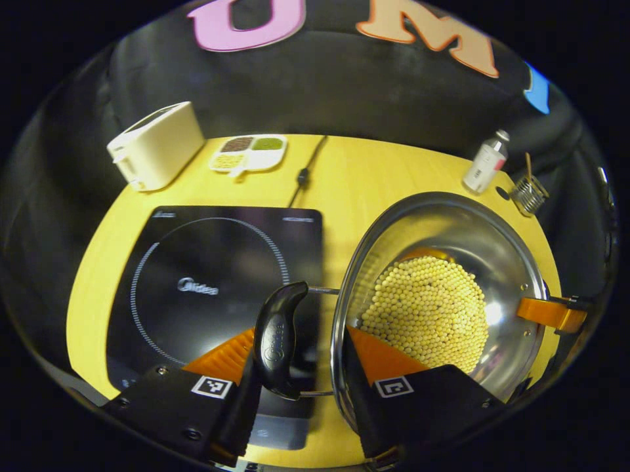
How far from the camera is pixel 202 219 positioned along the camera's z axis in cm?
24.1

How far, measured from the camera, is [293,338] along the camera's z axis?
0.329ft

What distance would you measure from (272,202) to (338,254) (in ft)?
0.473

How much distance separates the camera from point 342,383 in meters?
0.081

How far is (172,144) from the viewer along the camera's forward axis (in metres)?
0.332

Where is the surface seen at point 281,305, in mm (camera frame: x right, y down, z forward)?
(-18, 43, 108)

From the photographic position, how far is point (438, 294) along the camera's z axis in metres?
0.176

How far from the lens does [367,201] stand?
336 mm

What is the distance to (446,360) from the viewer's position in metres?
0.133

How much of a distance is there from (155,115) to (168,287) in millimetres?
456

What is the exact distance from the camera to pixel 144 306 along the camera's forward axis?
6.55 inches

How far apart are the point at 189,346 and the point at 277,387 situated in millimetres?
124

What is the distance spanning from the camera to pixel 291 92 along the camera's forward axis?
0.359 m

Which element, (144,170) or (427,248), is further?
(144,170)

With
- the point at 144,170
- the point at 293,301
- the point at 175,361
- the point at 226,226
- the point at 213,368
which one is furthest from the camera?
the point at 144,170

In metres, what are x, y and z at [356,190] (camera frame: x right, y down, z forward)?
(0.072, -0.090, 0.351)

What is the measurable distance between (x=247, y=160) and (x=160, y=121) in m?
0.219

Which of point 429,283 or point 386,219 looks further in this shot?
point 429,283

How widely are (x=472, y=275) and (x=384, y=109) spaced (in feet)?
1.374

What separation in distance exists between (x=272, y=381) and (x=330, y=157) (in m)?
0.427

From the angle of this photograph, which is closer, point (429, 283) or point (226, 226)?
point (429, 283)

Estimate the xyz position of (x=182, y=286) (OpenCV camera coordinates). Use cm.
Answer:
(-14.2, 6.1, 18.8)

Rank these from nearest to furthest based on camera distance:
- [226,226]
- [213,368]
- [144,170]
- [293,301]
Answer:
[213,368]
[293,301]
[226,226]
[144,170]
